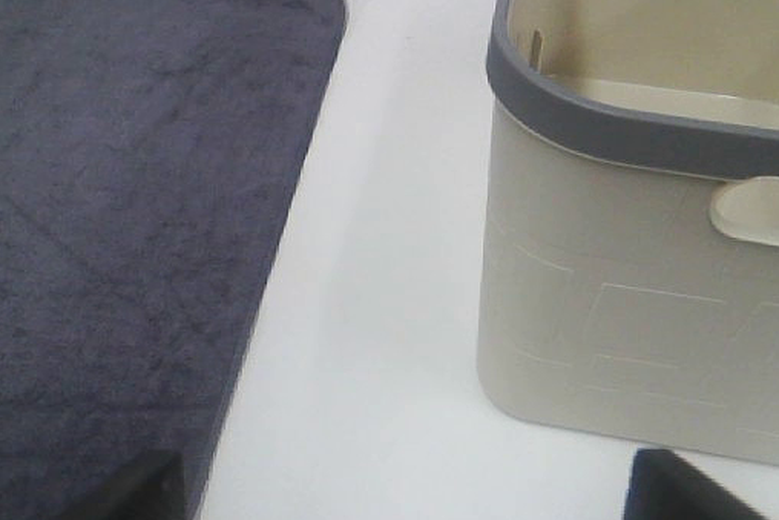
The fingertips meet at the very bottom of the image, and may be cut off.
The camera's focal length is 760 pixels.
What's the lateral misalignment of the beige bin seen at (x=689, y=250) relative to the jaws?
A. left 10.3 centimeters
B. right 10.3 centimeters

B

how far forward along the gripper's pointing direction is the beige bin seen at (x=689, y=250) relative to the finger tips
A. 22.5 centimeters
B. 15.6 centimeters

B

